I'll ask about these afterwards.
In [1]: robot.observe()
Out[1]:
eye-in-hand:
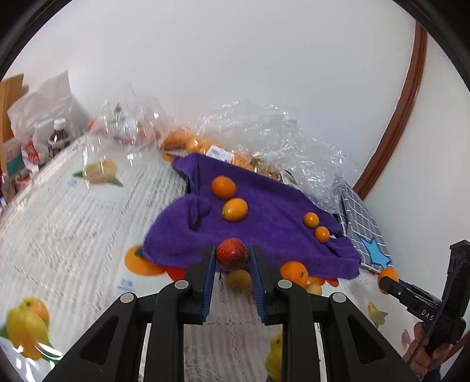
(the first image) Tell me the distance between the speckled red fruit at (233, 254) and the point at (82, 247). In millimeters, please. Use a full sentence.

distance from the speckled red fruit at (233, 254) to the point at (82, 247) is roughly 154 mm

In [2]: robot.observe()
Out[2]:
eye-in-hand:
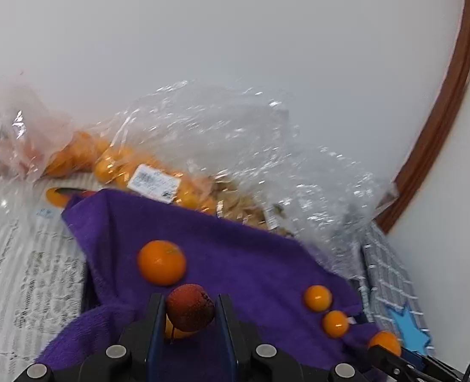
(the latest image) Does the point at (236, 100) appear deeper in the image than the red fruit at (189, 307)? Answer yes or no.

yes

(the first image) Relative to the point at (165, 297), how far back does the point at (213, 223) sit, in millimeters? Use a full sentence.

The difference in camera distance, the point at (213, 223) minus the point at (165, 297), is 180 mm.

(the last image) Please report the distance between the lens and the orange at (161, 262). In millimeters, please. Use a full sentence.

The orange at (161, 262) appears at a camera distance of 198 mm.

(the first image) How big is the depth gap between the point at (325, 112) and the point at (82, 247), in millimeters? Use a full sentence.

The point at (325, 112) is farther from the camera than the point at (82, 247) by 351 mm.

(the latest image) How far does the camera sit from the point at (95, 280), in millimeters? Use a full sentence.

The point at (95, 280) appears at a camera distance of 151 mm.

